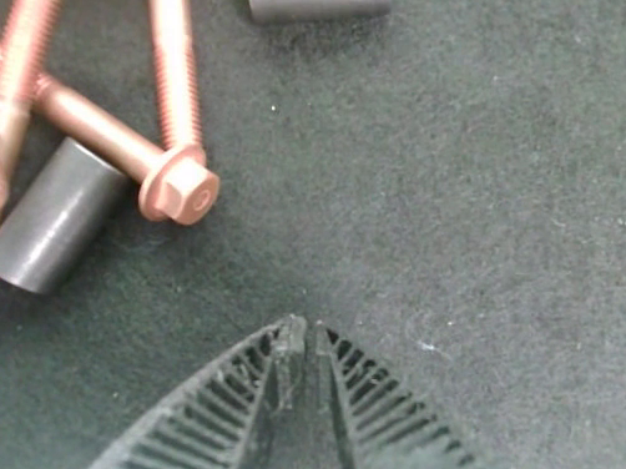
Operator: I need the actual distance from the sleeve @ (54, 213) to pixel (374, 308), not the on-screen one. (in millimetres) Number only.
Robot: 92
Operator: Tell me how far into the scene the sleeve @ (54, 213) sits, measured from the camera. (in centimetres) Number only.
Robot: 15.1
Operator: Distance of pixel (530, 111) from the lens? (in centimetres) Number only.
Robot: 17.0
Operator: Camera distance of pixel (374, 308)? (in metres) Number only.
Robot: 0.166
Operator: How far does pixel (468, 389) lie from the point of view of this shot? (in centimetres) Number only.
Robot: 16.2
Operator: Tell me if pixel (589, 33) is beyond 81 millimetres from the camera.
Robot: yes
